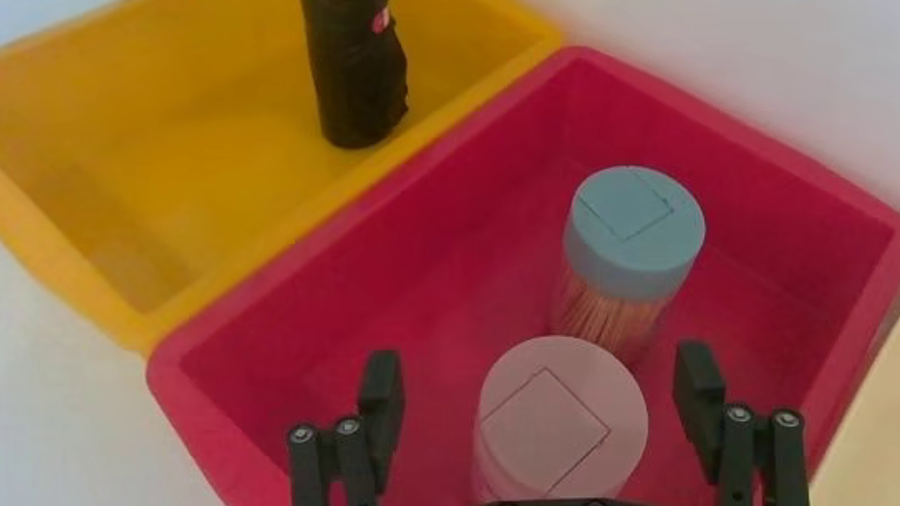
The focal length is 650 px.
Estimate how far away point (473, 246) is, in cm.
31.7
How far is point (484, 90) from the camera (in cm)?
29.8
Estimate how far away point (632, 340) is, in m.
0.259
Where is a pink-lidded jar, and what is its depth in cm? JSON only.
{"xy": [557, 418], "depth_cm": 18.3}
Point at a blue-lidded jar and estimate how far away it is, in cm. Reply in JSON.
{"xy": [635, 233], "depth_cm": 22.8}
